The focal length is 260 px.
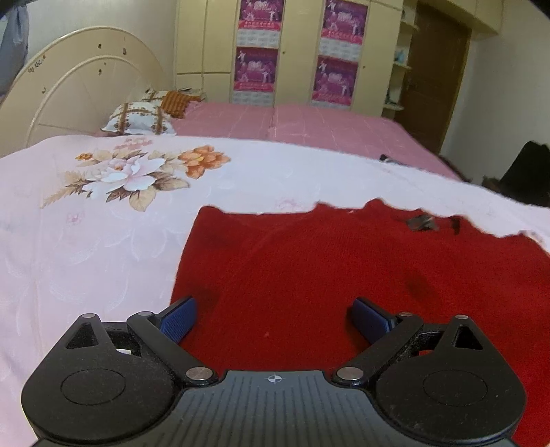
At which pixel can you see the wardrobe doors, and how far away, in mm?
[299, 51], 1826 mm

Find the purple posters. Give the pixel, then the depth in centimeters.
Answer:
[261,20], 162.2 centimeters

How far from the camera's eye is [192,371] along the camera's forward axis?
6.1cm

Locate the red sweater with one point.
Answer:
(343,275)

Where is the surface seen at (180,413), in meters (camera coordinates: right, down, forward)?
(-0.021, 0.040, 0.045)

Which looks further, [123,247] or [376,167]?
[376,167]

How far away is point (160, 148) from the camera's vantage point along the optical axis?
0.966ft

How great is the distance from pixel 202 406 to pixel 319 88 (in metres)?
2.477

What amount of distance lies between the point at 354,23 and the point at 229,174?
93.10 inches

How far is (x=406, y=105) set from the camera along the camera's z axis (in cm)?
239.5

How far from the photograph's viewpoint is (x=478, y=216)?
0.894 feet

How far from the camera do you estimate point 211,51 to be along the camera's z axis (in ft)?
5.864

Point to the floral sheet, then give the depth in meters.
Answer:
(102, 224), 0.186 meters

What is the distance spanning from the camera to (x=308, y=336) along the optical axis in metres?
0.124

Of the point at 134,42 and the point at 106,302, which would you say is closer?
the point at 106,302

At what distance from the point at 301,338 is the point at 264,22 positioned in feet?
7.919

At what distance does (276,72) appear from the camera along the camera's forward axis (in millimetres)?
1956

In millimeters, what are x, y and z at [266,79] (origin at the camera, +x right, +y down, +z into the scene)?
(-82, -1398, 1998)

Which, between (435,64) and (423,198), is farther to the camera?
(435,64)

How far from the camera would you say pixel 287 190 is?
0.254 metres

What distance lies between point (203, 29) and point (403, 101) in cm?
223.1
